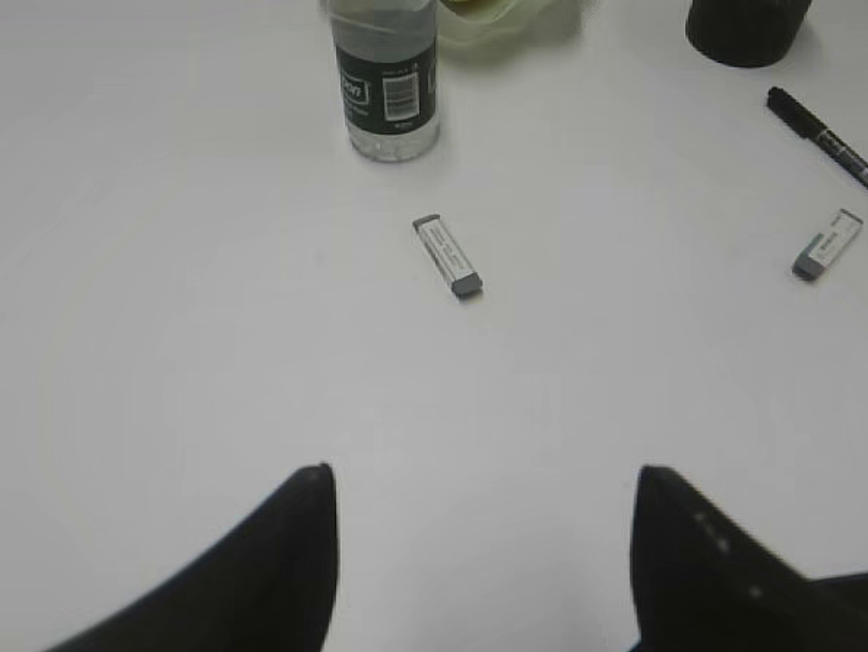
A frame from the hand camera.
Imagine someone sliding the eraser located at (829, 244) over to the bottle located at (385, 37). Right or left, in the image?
left
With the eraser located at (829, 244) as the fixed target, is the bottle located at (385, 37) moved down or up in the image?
down
